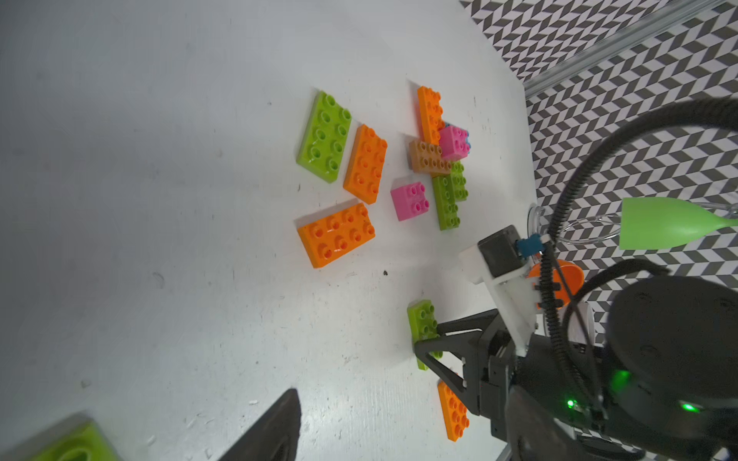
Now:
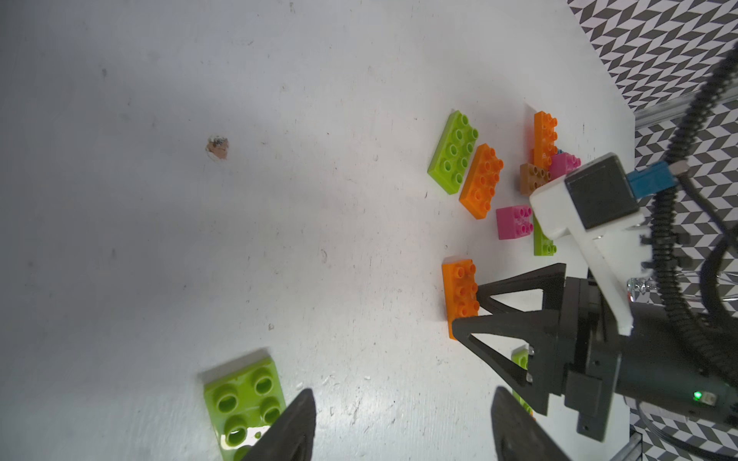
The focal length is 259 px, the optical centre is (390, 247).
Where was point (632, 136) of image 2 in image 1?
[523, 106]
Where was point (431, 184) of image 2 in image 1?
[303, 175]
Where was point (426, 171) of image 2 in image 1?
[295, 160]
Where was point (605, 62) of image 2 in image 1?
[488, 36]
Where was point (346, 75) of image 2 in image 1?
[155, 58]
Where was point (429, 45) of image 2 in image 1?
[276, 21]
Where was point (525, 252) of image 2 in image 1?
[427, 229]
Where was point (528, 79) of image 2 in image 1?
[407, 56]
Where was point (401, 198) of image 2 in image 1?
[267, 195]
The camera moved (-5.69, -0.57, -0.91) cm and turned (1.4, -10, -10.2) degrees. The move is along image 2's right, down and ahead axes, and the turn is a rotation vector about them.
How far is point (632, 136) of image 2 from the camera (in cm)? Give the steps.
In image 1: (523, 106)
Lens distortion: small
Corrected for the turn = (523, 106) rotated by (-1.4, 10, 10.2) degrees = (610, 130)
Parallax in x = 610 - 632 = -22 px
Pixels from centre = 610 - 390 = 220 px
Depth = (focal length * move right - pixels from centre * move ahead) / parallax = (259 * (-5.69) - 220 * (-0.91)) / (-22) = (-1473.71 - (-200.2)) / (-22) = -1273.51 / (-22) = 57.9 cm
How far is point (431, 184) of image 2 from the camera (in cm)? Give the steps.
In image 1: (303, 175)
Lens distortion: small
Corrected for the turn = (303, 175) rotated by (-1.4, 10, 10.2) degrees = (364, 175)
Parallax in x = 364 - 431 = -67 px
Pixels from centre = 364 - 390 = -26 px
Depth = (focal length * move right - pixels from centre * move ahead) / parallax = (259 * (-5.69) - (-26) * (-0.91)) / (-67) = (-1473.71 - 23.66) / (-67) = -1497.37 / (-67) = 22.3 cm
